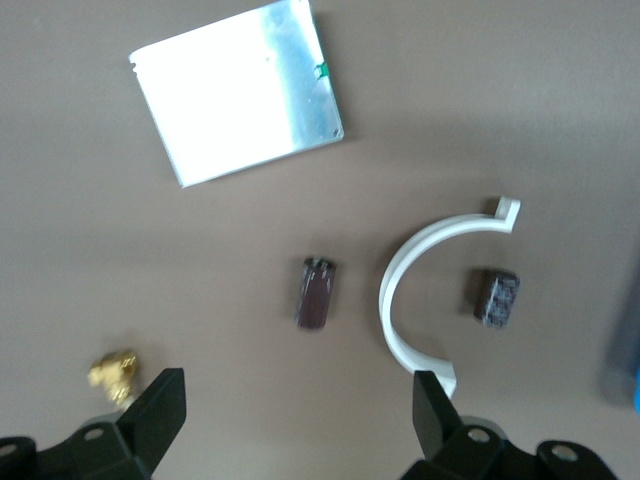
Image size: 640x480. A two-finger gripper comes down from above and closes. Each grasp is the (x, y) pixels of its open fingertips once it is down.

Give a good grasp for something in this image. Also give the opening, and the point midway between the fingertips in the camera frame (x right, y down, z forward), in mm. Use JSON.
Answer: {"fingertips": [[86, 355], [145, 392]], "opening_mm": 70, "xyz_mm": [-213, 134, 395]}

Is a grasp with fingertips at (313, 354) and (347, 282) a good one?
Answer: No

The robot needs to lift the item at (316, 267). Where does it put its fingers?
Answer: [[289, 285], [341, 294]]

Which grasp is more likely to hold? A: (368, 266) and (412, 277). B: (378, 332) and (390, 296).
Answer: A

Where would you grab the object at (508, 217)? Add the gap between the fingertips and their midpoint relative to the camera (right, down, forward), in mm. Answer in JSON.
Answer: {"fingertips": [[371, 274], [405, 280]], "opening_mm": 32, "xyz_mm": [60, 31, 356]}

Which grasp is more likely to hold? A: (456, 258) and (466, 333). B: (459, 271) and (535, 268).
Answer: B

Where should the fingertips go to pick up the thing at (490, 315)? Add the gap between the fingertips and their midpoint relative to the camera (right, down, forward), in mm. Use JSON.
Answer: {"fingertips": [[454, 288], [527, 297]], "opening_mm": 70, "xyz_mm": [156, 45, 358]}

